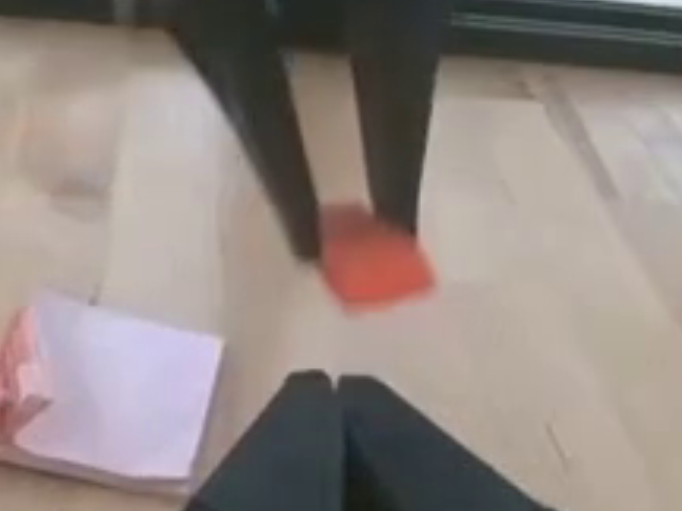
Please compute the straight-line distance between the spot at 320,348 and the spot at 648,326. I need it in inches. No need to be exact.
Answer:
Approximately 6 inches.
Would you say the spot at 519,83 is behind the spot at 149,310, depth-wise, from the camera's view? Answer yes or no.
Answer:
Yes
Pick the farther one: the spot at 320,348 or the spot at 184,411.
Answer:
The spot at 320,348, I'd say.
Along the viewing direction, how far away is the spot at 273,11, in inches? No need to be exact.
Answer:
Depth: 9 inches.
